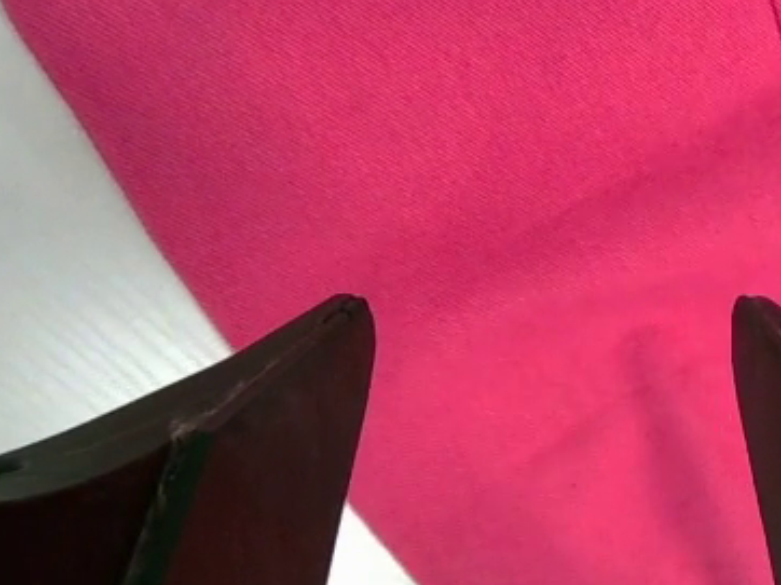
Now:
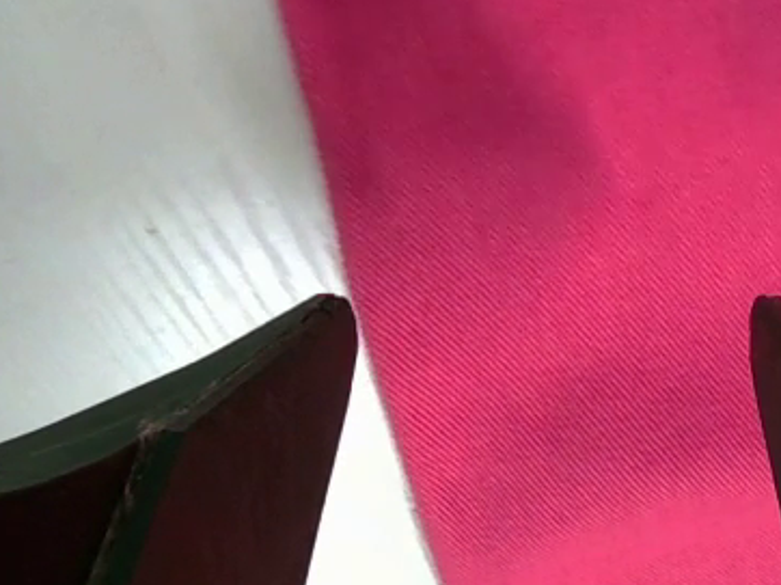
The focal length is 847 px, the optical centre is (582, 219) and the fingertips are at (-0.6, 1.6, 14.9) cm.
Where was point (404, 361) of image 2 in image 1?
[212, 282]
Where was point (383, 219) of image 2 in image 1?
[154, 170]
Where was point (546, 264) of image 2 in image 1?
[300, 175]
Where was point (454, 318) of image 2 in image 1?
[243, 239]
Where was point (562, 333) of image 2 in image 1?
[334, 228]
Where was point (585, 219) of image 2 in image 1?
[316, 131]
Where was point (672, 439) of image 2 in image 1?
[448, 282]
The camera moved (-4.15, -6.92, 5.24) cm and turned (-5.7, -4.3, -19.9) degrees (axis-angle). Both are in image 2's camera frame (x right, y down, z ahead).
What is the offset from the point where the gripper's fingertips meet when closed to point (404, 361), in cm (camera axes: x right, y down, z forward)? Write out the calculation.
In image 1: (212, 282)
Lens distortion: small
With the camera's turn undone = (212, 282) rotated by (5.7, 4.3, 19.9) degrees = (298, 83)
Parallax in y = 83 - 361 = -278 px
Pixels from centre = 83 - 219 = -136 px
Depth = (focal length * move down - pixels from centre * move ahead) / parallax = (847 * (-6.92) - (-136) * 5.24) / (-278) = (-5861.24 - (-712.64)) / (-278) = -5148.6 / (-278) = 18.5 cm
Right of the camera = (x - centre x) * depth / focal length = (404 - 582) * 18.5 / 847 = -3.9 cm
Down from the camera = (y - centre y) * depth / focal length = (361 - 219) * 18.5 / 847 = 3.1 cm
From the fingertips = (right, down, depth) - fingertips = (-3.9, 3.1, 18.5) - (-0.6, 1.6, 14.9) = (-3.3, 1.5, 3.6) cm
Would the fingertips close on that exact spot? no
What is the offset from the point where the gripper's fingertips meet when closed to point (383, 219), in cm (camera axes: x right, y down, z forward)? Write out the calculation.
In image 1: (154, 170)
Lens distortion: small
With the camera's turn undone = (154, 170) rotated by (5.7, 4.3, 19.9) degrees = (278, -41)
Parallax in y = -41 - 219 = -260 px
Pixels from centre = -41 - 219 = -260 px
Depth = (focal length * move down - pixels from centre * move ahead) / parallax = (847 * (-6.92) - (-260) * 5.24) / (-260) = (-5861.24 - (-1362.4)) / (-260) = -4498.84 / (-260) = 17.3 cm
Right of the camera = (x - centre x) * depth / focal length = (383 - 582) * 17.3 / 847 = -4.1 cm
Down from the camera = (y - centre y) * depth / focal length = (219 - 219) * 17.3 / 847 = 0.0 cm
From the fingertips = (right, down, depth) - fingertips = (-4.1, 0.0, 17.3) - (-0.6, 1.6, 14.9) = (-3.5, -1.6, 2.4) cm
Would the fingertips close on that exact spot? no
